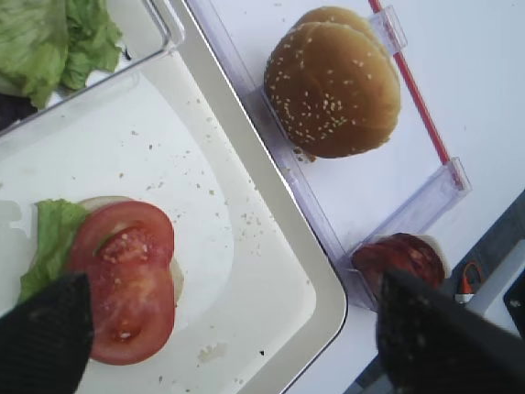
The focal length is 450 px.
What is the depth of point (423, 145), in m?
0.41
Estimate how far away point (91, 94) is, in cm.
26.9
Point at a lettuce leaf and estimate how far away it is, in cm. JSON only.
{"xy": [61, 217], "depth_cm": 24.0}
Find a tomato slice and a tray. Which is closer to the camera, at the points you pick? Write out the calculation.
Tomato slice: pixel (133, 295), depth ~ 25.3 cm
Tray: pixel (261, 307), depth ~ 32.4 cm
Comparison: 25.3 < 32.4
Closer: tomato slice
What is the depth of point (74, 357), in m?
0.11
